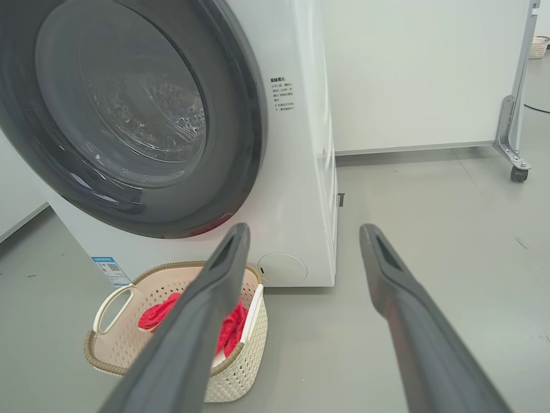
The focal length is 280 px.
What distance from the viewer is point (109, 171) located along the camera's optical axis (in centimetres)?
55.5

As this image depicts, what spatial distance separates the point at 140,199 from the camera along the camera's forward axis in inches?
20.88

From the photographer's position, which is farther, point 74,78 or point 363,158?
point 363,158

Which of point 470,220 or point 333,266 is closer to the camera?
point 333,266

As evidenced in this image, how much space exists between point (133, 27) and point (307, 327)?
0.596 m

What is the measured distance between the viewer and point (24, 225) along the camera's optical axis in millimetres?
1282

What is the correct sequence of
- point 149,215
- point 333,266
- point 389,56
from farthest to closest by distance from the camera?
point 389,56 → point 333,266 → point 149,215

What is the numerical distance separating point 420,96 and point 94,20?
0.885 metres

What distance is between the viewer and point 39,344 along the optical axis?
68.4 cm

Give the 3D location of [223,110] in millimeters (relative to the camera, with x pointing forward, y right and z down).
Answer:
(399, -70, -131)

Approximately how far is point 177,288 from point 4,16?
523mm

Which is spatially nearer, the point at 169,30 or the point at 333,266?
the point at 169,30

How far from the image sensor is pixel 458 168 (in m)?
0.984

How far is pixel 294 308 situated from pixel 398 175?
0.668m

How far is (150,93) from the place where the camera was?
48.3 centimetres

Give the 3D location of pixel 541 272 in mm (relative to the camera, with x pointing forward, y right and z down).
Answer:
(567, 591, 145)

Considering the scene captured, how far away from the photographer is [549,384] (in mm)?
391

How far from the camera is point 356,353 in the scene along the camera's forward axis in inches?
20.06

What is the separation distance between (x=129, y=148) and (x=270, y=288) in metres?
0.426

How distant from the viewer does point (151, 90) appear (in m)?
0.479

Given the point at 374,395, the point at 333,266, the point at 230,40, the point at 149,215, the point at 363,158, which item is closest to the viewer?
the point at 230,40

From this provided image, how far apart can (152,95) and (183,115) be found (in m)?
0.057

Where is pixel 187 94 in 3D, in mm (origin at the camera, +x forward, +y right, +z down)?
(460, -136, -174)
